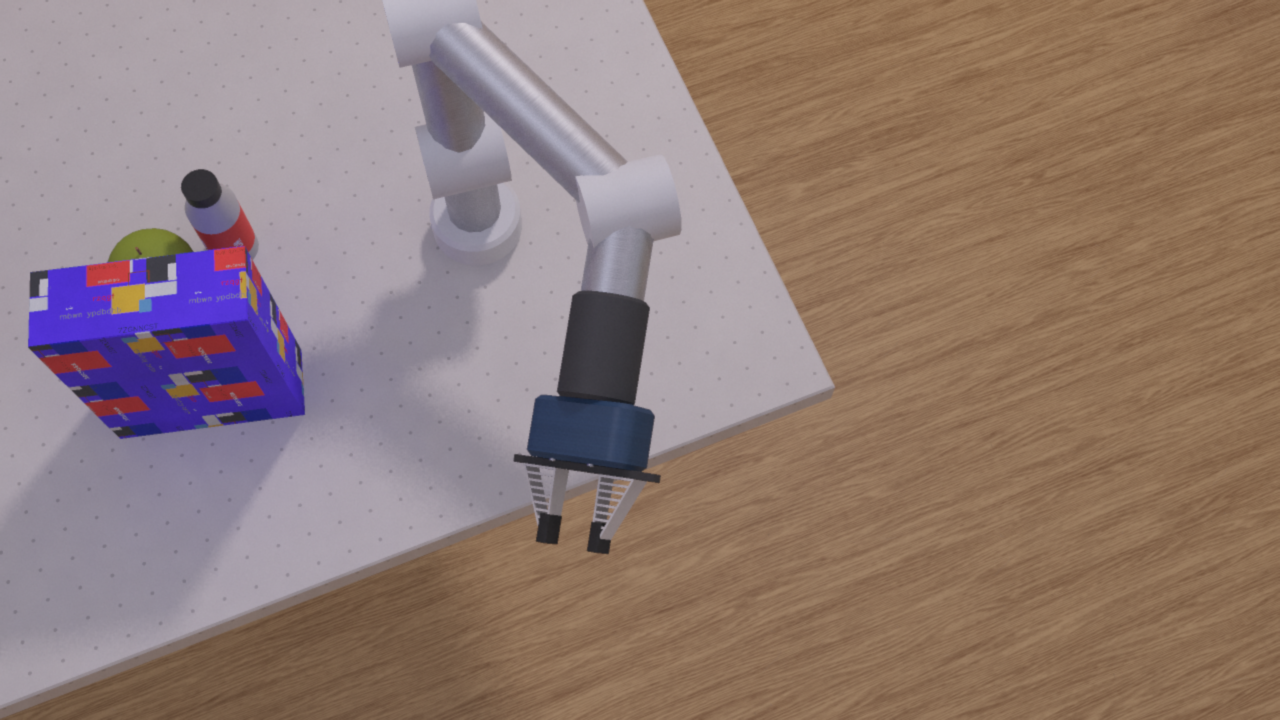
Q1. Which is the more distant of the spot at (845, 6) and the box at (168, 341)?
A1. the spot at (845, 6)

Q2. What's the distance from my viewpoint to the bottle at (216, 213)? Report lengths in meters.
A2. 1.142m

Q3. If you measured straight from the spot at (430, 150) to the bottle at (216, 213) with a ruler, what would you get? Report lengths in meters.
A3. 0.198m

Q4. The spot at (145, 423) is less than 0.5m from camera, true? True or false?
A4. false

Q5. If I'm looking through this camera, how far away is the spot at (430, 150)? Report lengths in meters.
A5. 1.089m

